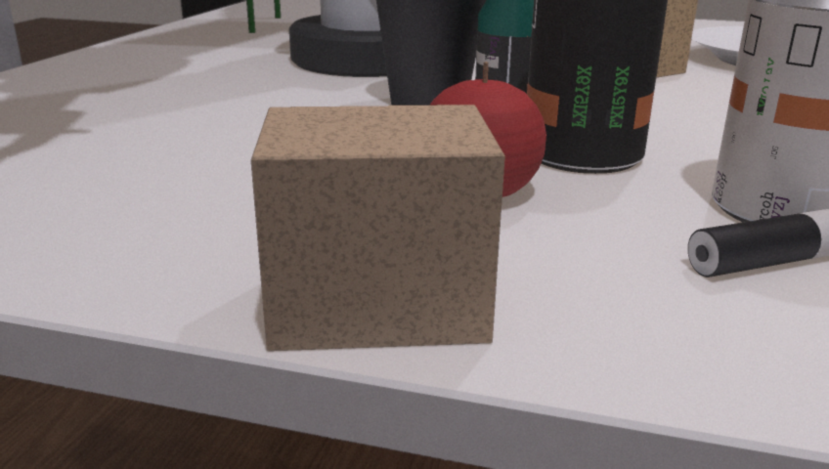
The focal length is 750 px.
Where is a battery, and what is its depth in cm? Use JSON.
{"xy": [759, 243], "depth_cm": 31.8}
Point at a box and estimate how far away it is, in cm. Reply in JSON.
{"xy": [377, 226], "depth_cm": 25.1}
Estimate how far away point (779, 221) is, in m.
0.327
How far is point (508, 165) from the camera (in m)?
0.368
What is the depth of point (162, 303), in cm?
29.8
